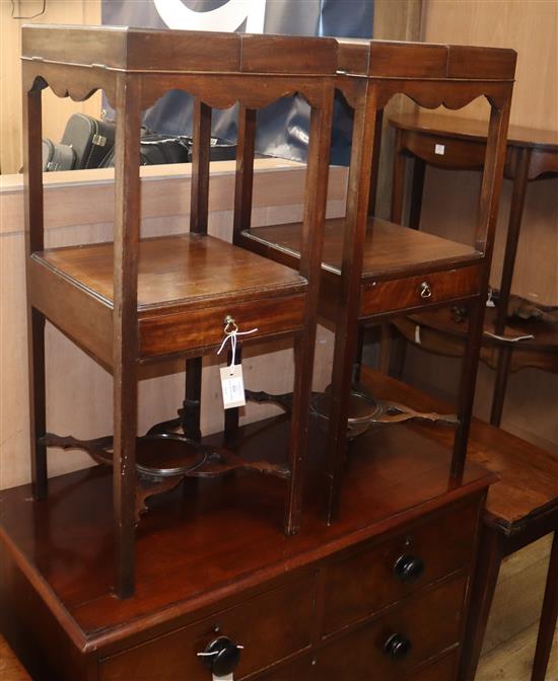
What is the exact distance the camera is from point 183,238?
1521mm

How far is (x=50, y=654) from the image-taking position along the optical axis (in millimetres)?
1349

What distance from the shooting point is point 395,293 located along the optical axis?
1424 mm

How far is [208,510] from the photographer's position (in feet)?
4.99

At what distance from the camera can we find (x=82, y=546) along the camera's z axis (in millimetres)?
1387

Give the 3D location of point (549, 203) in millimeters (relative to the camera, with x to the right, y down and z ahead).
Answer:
(774, -394, 2441)

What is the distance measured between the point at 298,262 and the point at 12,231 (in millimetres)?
484

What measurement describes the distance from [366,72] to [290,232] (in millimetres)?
411

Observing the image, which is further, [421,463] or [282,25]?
[282,25]

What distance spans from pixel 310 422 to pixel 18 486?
0.64m

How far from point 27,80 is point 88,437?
0.67 meters

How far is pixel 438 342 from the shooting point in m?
2.39

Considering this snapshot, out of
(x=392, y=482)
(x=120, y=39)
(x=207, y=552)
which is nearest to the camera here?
(x=120, y=39)

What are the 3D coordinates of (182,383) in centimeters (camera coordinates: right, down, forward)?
(-20, 9, 173)

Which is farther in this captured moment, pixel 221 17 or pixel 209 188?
pixel 221 17

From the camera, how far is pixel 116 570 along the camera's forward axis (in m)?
1.26

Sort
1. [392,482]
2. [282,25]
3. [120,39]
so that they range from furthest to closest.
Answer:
[282,25] > [392,482] > [120,39]

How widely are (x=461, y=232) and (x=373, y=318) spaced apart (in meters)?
1.38

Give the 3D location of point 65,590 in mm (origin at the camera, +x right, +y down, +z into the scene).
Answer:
(-321, 376, 1282)

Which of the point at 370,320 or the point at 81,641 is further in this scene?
the point at 370,320

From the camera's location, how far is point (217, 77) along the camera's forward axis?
112 centimetres

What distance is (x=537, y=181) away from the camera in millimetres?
2455

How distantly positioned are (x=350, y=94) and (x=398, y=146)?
113 centimetres
